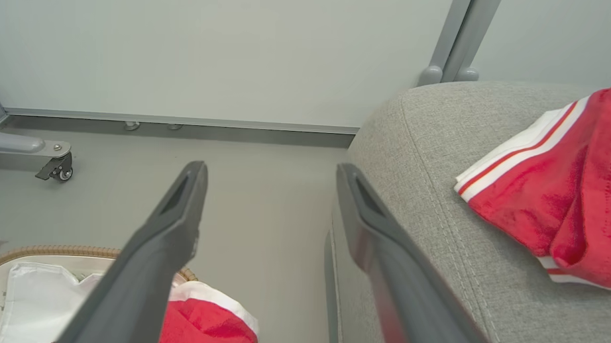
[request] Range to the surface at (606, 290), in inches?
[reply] 8.0 in
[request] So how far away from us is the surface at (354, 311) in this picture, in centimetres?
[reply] 33.6 cm
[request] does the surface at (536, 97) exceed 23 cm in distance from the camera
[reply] Yes
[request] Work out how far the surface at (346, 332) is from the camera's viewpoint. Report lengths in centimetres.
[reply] 35.7 cm
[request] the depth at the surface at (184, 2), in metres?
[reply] 0.529 m
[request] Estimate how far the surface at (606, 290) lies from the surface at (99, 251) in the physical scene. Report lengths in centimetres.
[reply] 46.2 cm
